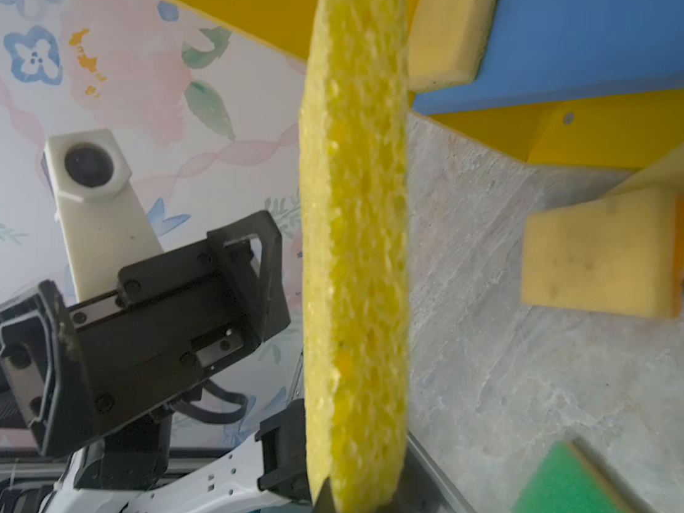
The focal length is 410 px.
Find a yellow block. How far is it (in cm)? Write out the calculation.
Position in the image: (604, 250)
Edge pixels: (523, 244), (683, 254)
Size in pixels = √((683 − 523)² + (254 − 244)²) = 160 px
Physical size ≈ 11.2 cm
Depth = focal length × physical size ÷ size in pixels = 410 × 11.2 ÷ 160 = 28.7 cm
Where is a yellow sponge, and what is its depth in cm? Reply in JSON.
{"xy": [354, 94], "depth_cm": 7.4}
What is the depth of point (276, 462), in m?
0.42
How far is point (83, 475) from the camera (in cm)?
31.3
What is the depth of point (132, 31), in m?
0.53
